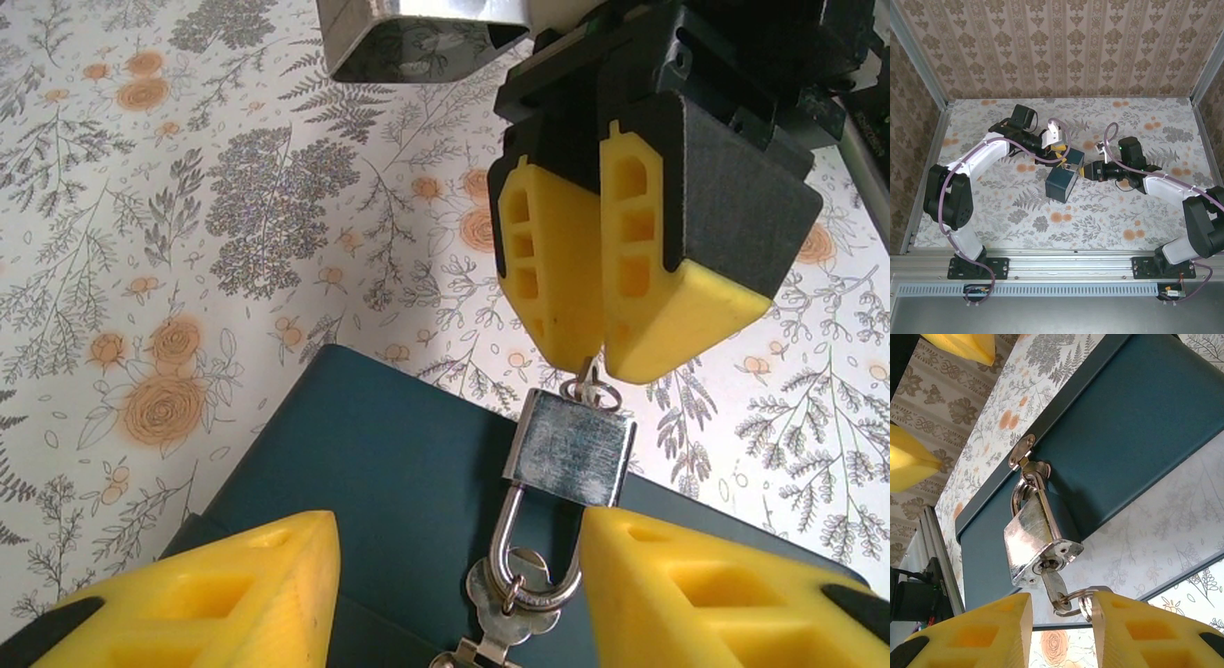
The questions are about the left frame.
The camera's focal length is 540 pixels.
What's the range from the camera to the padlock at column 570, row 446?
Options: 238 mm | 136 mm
136 mm

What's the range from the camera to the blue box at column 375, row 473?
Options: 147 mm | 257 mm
147 mm

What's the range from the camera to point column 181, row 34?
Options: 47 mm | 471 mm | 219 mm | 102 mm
471 mm

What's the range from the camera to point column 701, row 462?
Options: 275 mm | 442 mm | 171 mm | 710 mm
275 mm

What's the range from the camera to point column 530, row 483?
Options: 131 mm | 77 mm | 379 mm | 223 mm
131 mm

